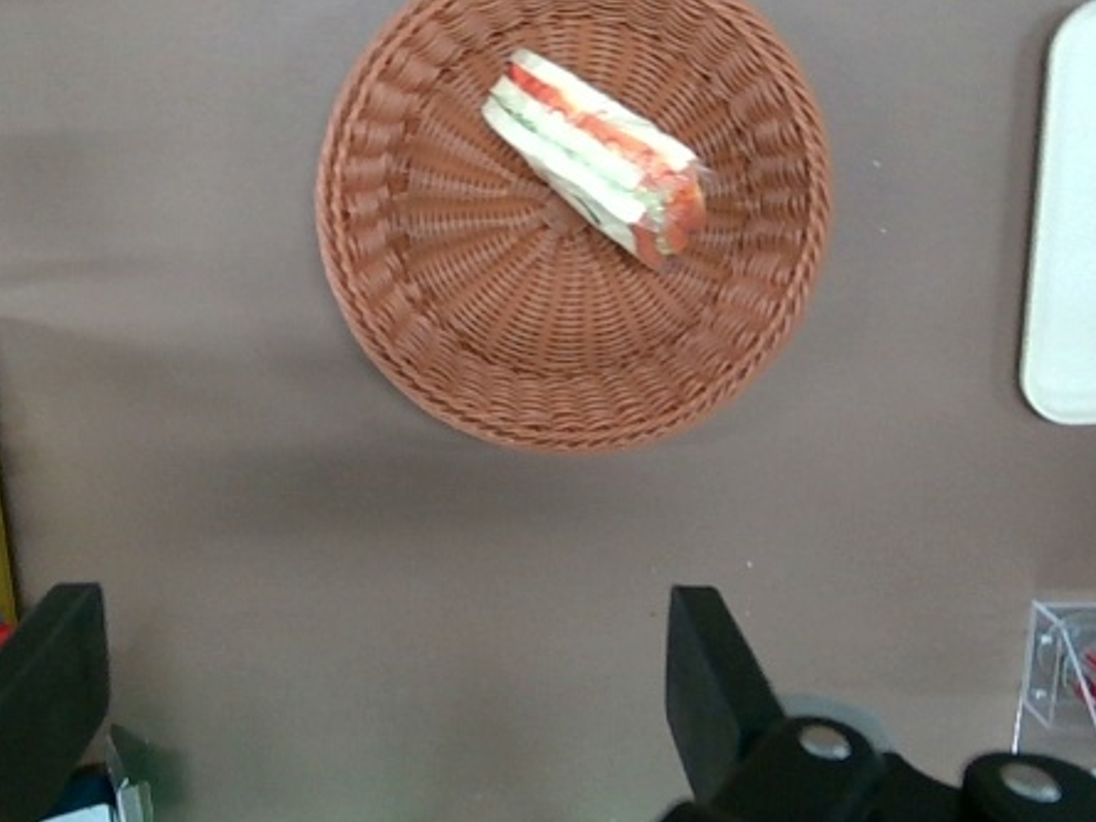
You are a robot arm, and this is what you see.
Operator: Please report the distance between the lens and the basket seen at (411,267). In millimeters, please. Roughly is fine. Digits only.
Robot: 592
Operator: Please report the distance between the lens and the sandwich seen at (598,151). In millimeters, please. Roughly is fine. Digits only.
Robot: 490
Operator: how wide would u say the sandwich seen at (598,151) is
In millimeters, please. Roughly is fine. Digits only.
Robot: 55
